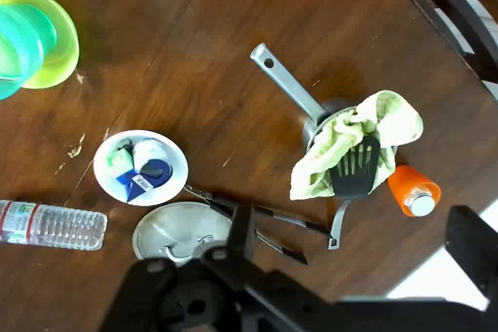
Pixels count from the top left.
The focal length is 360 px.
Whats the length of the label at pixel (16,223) 6 cm.
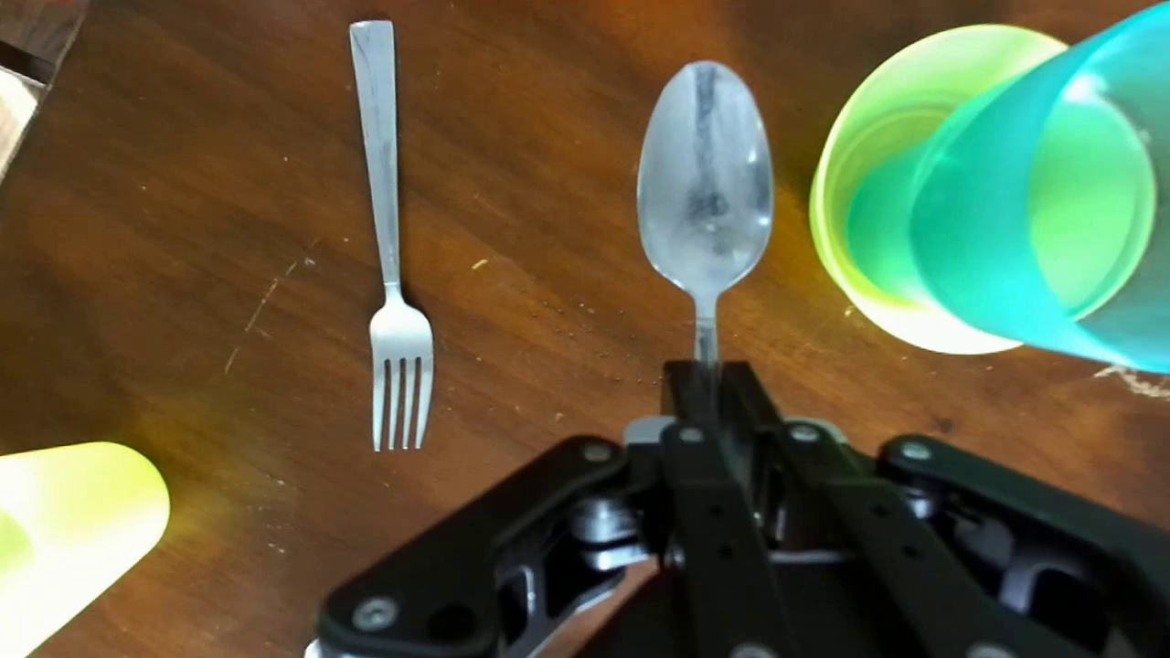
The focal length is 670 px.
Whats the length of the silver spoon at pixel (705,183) 8 cm.
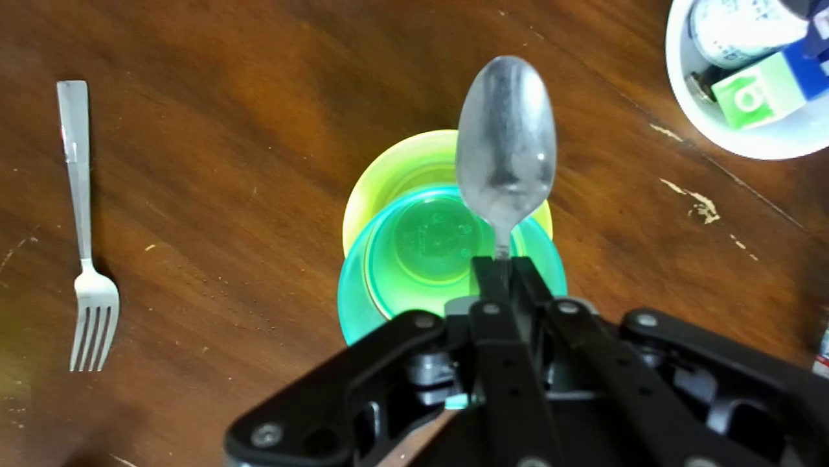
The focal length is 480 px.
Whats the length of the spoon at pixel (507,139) 7 cm.
